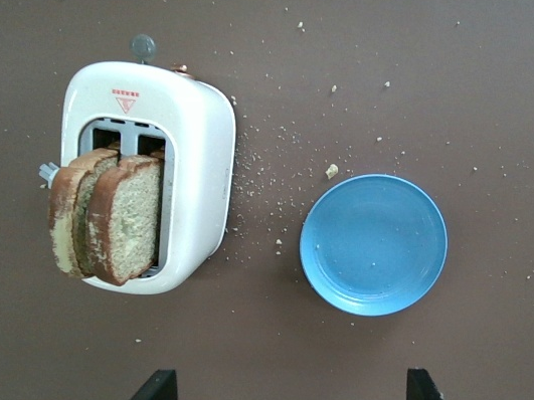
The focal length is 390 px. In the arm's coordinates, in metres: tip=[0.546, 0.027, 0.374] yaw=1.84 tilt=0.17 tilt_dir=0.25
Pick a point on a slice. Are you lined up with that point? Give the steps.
Slice: at (126, 198)
Spot straight below the gripper: (310, 208)
Offset right in the picture ≈ -0.145 m
Offset up in the picture ≈ 0.048 m
Picture right, in the arm's axes = (cos(yaw), sin(yaw)) = (cos(1.84), sin(1.84)) = (-0.266, 0.964)
Picture up, in the arm's axes = (-sin(yaw), cos(yaw)) = (-0.964, -0.266)
Move = offset right × picture right + offset up × picture up = -0.145 × (-0.266, 0.964) + 0.048 × (-0.964, -0.266) = (-0.008, -0.153) m
Goal = tip + move = (0.546, 0.027) + (-0.008, -0.153) = (0.538, -0.126) m
Length of the move = √((-0.008)² + (-0.153)²) = 0.153 m
Lined up (within 0.02 m)? 0.153 ≥ 0.02, so no
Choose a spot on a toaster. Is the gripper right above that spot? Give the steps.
Toaster: at (144, 106)
Spot straight below the gripper: (310, 208)
Offset right in the picture ≈ -0.143 m
Offset up in the picture ≈ 0.122 m
Picture right, in the arm's axes = (cos(yaw), sin(yaw)) = (cos(1.84), sin(1.84)) = (-0.266, 0.964)
Picture up, in the arm's axes = (-sin(yaw), cos(yaw)) = (-0.964, -0.266)
Move = offset right × picture right + offset up × picture up = -0.143 × (-0.266, 0.964) + 0.122 × (-0.964, -0.266) = (-0.080, -0.170) m
Goal = tip + move = (0.546, 0.027) + (-0.080, -0.170) = (0.466, -0.143) m
Length of the move = √((-0.080)² + (-0.170)²) = 0.188 m
Lined up (within 0.02 m)? 0.188 ≥ 0.02, so no
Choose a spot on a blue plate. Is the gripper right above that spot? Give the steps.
Blue plate: at (373, 235)
Spot straight below the gripper: (310, 208)
Offset right in the picture ≈ 0.084 m
Offset up in the picture ≈ -0.044 m
Picture right, in the arm's axes = (cos(yaw), sin(yaw)) = (cos(1.84), sin(1.84)) = (-0.266, 0.964)
Picture up, in the arm's axes = (-sin(yaw), cos(yaw)) = (-0.964, -0.266)
Move = offset right × picture right + offset up × picture up = 0.084 × (-0.266, 0.964) + (-0.044) × (-0.964, -0.266) = (0.020, 0.093) m
Goal = tip + move = (0.546, 0.027) + (0.020, 0.093) = (0.566, 0.120) m
Length of the move = √(0.020² + 0.093²) = 0.095 m
Lined up (within 0.02 m)? 0.095 ≥ 0.02, so no
